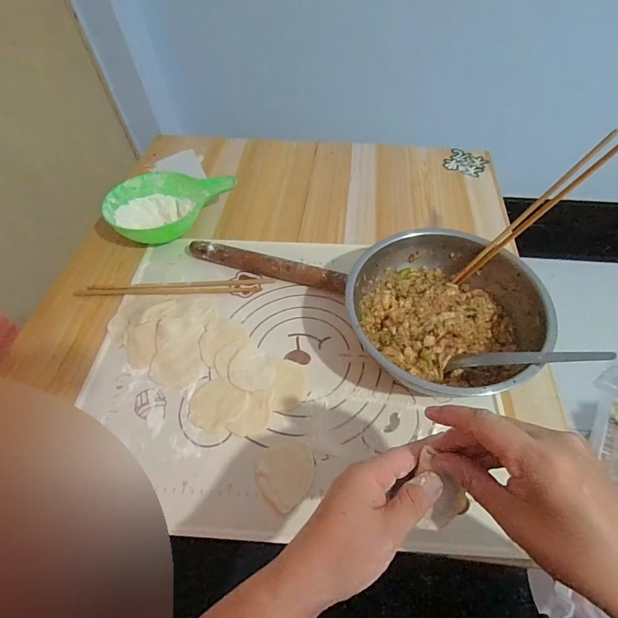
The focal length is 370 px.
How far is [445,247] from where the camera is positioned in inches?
19.88

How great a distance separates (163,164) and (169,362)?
44.9 cm

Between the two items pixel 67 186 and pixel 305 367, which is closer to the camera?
pixel 305 367

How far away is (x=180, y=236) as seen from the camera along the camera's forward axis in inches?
23.42

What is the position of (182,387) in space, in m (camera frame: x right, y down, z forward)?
(-0.153, 0.095, 0.462)

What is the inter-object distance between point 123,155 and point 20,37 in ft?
1.083

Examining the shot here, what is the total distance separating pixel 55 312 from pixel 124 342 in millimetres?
129

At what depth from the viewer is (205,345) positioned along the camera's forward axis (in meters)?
0.488

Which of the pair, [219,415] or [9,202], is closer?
[219,415]

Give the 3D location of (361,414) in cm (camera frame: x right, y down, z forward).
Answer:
(6.1, 12.3, 43.5)

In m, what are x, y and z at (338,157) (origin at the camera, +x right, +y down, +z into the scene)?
(0.059, -0.304, 0.738)

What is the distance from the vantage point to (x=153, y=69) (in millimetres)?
1012

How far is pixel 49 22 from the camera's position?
830 mm

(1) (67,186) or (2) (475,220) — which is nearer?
(2) (475,220)

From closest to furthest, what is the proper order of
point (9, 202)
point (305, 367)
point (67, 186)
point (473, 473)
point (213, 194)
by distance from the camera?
point (473, 473) → point (305, 367) → point (213, 194) → point (9, 202) → point (67, 186)

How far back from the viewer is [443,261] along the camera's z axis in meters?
0.516

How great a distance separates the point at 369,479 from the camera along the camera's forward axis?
259 mm

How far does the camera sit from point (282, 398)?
448 millimetres

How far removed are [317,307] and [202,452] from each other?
9.11 inches

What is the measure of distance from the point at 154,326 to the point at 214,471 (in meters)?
0.207

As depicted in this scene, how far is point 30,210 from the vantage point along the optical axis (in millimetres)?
792

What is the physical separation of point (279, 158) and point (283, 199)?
0.387 ft

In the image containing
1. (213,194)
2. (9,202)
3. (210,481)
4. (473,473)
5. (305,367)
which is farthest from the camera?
(9,202)
